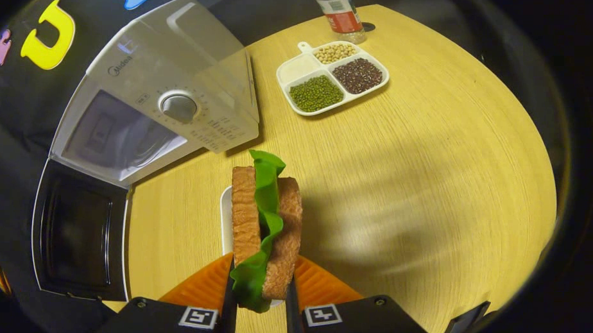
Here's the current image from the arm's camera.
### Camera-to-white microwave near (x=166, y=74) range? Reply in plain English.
Estimated at 14.5 cm.

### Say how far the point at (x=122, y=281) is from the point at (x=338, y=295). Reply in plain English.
About 54.7 cm, straight-line.

